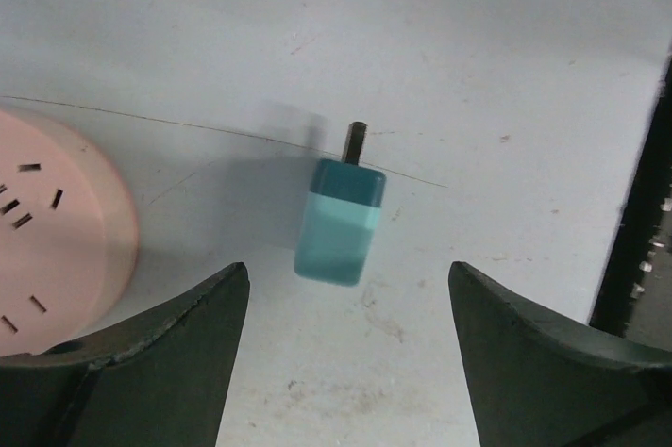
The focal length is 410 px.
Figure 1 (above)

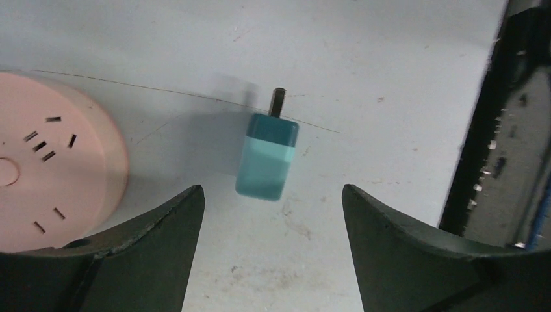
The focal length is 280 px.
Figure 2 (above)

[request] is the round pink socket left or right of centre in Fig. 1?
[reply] left
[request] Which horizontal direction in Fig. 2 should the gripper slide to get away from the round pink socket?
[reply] right
